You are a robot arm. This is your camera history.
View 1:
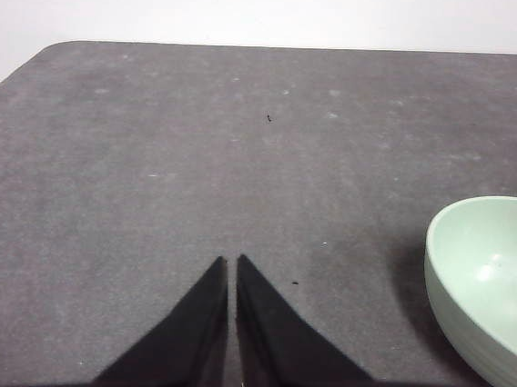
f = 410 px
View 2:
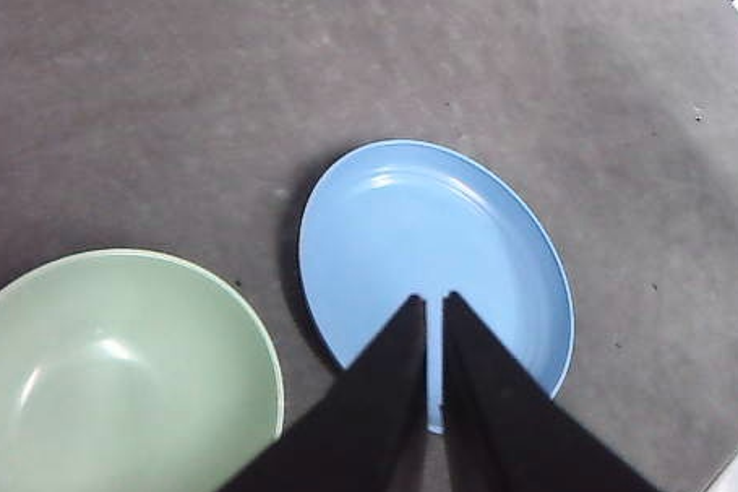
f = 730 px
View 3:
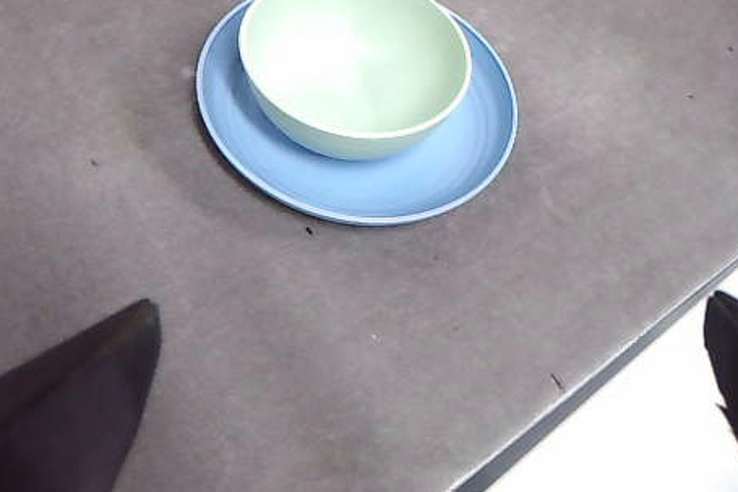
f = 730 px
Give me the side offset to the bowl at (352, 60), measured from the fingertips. Left: 2.3 inches
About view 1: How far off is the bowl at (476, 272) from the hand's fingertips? 8.7 inches
